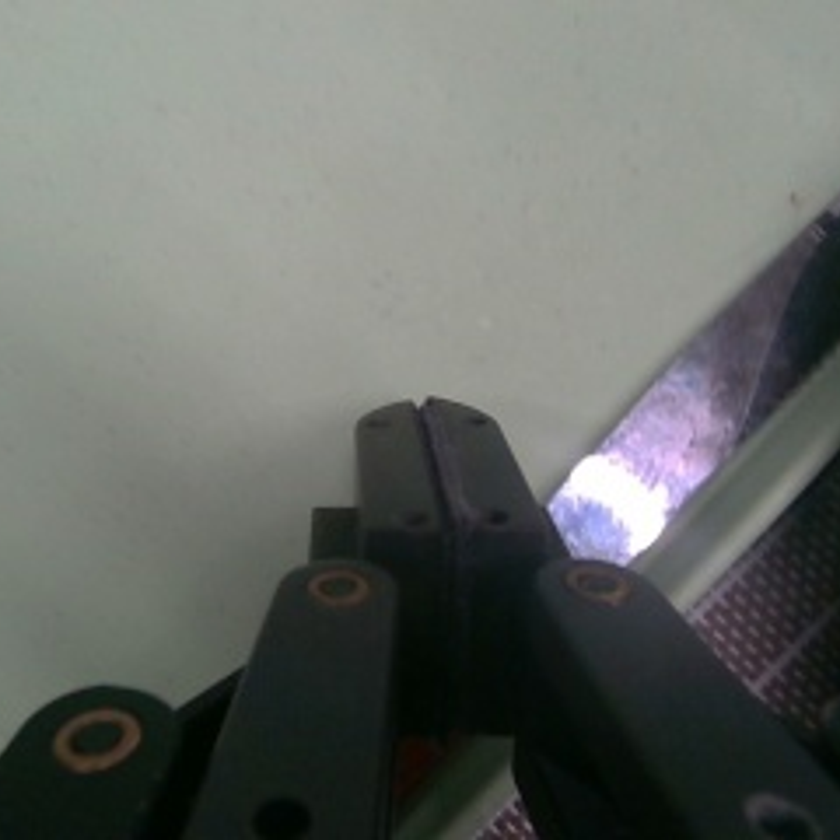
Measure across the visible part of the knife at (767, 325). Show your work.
Physical span ≈ 1.5 cm
Edges: (737, 297), (813, 370)
Span in pixels = √((813 − 737)² + (370 − 297)²) = 105 px
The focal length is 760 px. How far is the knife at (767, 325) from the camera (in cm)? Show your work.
Depth = focal length × physical span ÷ span in pixels = 760 × 1.5 ÷ 105 = 10.9 cm
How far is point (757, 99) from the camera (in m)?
0.116
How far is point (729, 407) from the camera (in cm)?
11.1
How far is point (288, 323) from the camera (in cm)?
11.9
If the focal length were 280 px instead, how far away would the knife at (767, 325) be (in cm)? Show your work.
Depth = focal length × physical span ÷ span in pixels = 280 × 1.5 ÷ 105 = 4.0 cm
